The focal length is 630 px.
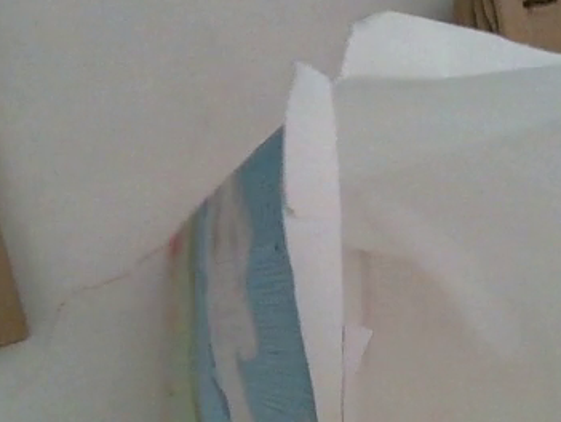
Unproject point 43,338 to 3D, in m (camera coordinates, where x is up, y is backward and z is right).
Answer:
(-0.067, -0.335, -0.123)

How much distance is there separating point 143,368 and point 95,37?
0.590 feet

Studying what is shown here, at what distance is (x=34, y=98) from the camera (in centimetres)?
34.8

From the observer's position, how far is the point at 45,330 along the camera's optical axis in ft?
1.10

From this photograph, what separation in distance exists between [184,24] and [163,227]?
0.11m

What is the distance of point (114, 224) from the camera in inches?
13.65

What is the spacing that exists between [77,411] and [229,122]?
177mm

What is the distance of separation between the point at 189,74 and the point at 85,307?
0.14 metres

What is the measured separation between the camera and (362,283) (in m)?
0.35

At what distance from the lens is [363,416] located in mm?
349

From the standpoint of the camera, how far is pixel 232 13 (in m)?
0.37

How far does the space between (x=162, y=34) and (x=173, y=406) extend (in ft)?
0.67

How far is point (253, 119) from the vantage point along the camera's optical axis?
0.36 meters

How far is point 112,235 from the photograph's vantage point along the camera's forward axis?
34.6 cm

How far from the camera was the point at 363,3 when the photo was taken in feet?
1.25

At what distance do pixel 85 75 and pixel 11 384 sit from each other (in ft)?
0.55

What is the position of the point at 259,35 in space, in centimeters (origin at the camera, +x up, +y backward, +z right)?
(9.9, -37.1, -1.1)

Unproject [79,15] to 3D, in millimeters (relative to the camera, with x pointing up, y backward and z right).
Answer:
(104, -356, -107)
